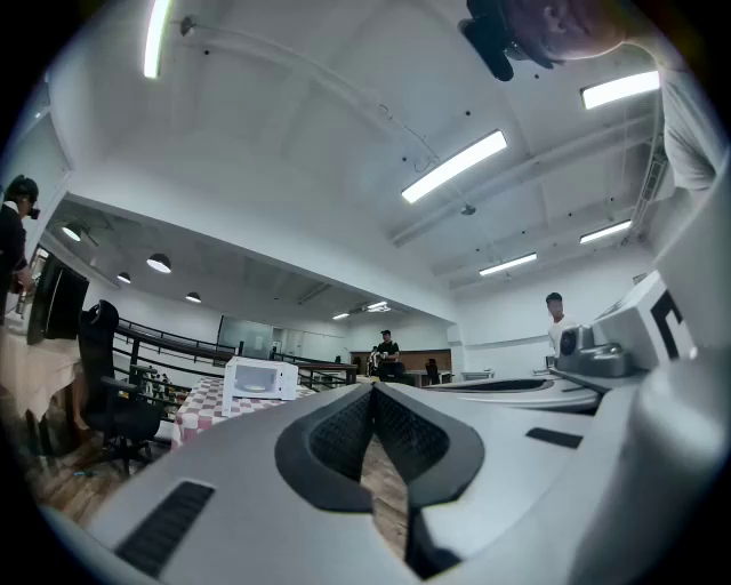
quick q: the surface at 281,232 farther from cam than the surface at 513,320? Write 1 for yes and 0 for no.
0

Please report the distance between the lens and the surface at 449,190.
It's about 8.0 feet away.

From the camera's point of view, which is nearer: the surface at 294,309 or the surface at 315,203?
The surface at 315,203 is the nearer one.

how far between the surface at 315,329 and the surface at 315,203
approx 16.4 feet

